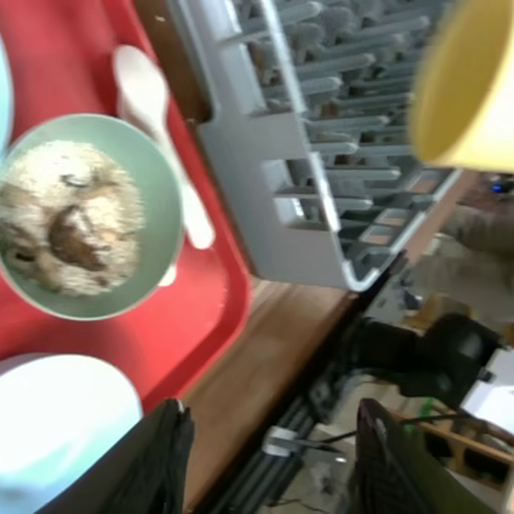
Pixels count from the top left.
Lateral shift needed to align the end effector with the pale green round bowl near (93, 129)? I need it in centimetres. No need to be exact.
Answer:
From here, 11 centimetres to the left.
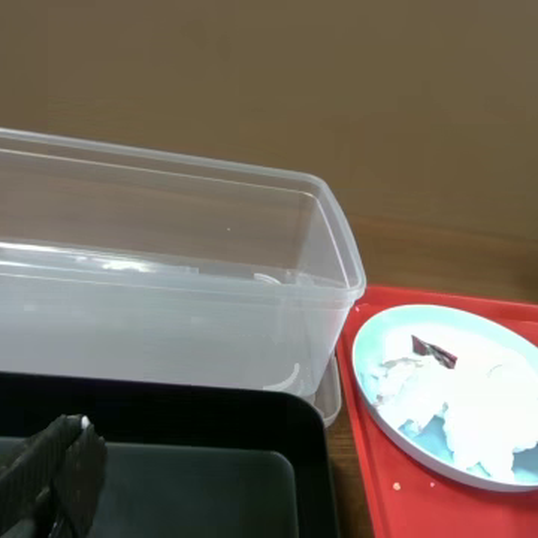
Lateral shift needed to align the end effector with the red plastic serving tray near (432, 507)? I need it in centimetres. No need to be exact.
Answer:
From here, 6 centimetres to the right.
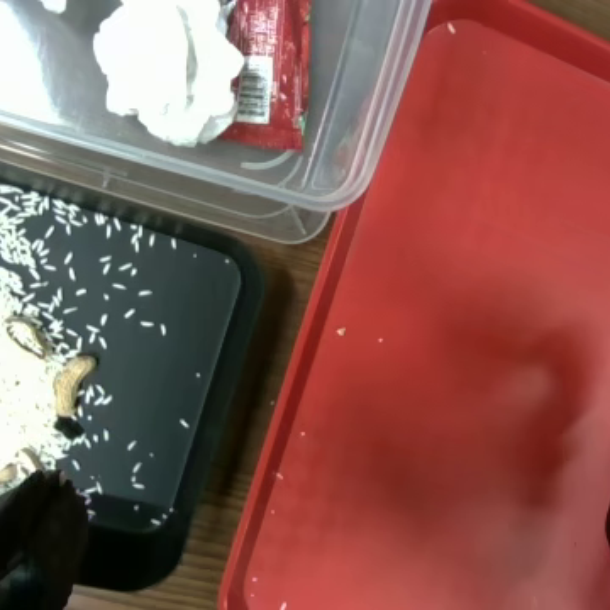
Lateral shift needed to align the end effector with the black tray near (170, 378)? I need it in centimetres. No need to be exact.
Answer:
From here, 10 centimetres to the left.
